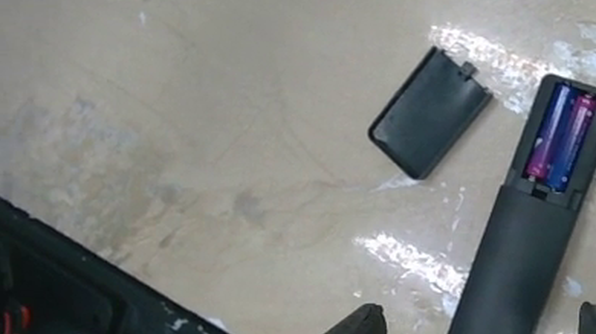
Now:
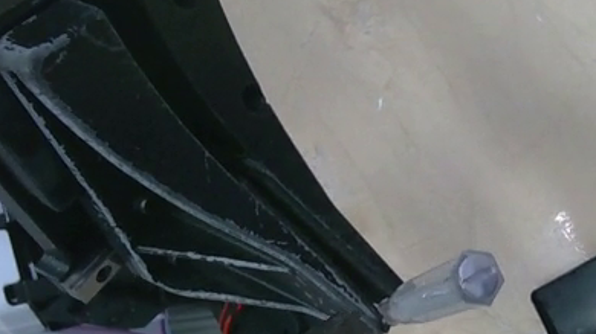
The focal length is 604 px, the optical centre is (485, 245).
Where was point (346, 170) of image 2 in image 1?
[123, 107]
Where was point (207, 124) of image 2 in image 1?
out of view
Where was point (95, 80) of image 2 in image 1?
out of view
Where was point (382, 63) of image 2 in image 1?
out of view
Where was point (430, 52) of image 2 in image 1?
out of view
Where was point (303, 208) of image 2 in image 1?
moved
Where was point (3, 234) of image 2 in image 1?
out of view
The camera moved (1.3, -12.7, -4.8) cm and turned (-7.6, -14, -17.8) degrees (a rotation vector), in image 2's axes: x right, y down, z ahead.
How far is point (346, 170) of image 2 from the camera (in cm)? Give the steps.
In image 1: (123, 107)
Lens distortion: too large to triangulate
Depth by eye ≈ 42.3 cm
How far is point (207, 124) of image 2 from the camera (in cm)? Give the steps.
In image 1: out of view, so can't triangulate
Depth by eye ≈ 16.1 cm
